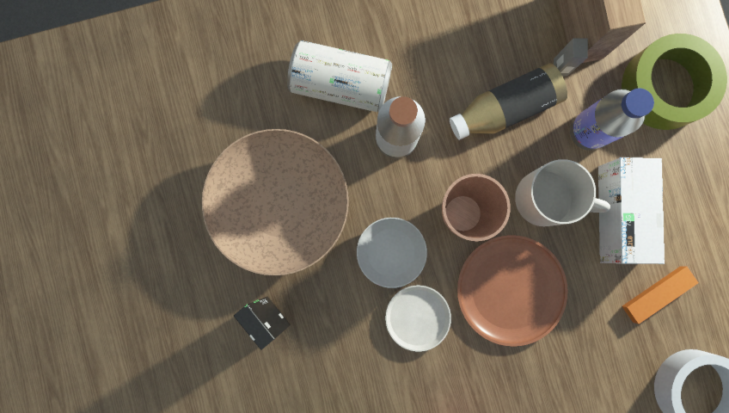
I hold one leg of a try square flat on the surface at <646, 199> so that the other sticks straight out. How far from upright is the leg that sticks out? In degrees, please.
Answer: 0 deg
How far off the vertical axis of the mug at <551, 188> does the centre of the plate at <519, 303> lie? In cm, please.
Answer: 12.6 cm
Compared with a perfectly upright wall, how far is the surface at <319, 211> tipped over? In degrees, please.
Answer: 62 deg
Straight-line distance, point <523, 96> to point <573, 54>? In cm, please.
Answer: 7.6 cm
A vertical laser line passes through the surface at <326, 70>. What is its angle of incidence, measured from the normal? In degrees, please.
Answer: 10 deg
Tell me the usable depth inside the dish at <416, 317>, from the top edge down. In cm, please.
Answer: 1.0 cm
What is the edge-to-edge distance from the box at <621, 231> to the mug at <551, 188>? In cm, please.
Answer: 0.6 cm
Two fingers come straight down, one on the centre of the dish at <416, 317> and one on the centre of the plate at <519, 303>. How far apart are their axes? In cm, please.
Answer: 12.4 cm
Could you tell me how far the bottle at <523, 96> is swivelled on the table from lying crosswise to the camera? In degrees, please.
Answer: 25 deg
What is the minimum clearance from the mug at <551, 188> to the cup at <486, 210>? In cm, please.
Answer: 3.4 cm
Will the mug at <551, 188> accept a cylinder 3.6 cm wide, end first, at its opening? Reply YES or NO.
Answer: YES
